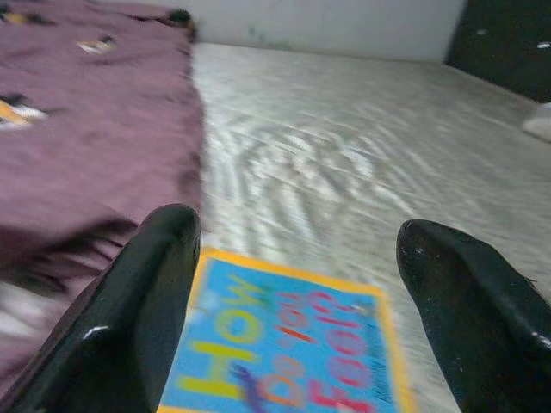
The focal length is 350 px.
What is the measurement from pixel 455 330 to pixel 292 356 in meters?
0.206

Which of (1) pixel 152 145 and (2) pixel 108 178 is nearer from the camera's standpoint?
(2) pixel 108 178

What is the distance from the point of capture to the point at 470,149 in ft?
2.359

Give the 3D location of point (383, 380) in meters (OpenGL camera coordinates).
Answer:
(0.079, -0.133, -0.262)

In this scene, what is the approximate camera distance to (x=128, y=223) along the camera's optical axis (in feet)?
0.933

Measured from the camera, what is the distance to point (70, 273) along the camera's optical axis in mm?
257

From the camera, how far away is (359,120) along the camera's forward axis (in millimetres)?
771

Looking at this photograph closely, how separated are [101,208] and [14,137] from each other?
313mm

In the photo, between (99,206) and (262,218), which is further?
(262,218)

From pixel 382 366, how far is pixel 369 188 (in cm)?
29.7

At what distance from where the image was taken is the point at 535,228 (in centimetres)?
49.0

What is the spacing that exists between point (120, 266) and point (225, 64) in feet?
3.512

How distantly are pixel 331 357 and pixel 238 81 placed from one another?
0.791 metres

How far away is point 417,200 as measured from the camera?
51.0 centimetres

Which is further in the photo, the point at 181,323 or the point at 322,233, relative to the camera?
the point at 322,233

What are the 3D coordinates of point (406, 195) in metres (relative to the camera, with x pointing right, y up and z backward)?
(0.191, 0.015, -0.519)

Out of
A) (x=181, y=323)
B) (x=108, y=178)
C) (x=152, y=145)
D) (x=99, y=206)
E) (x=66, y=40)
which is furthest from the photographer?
(x=66, y=40)

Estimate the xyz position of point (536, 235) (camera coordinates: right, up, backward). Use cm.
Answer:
(35.5, -4.0, -47.5)

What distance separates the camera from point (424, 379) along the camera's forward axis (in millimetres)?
277

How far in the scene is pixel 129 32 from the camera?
1.027 m

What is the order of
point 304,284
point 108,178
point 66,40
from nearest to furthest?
1. point 304,284
2. point 108,178
3. point 66,40

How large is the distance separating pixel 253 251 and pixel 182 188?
0.112 metres

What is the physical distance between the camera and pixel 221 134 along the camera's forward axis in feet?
2.026
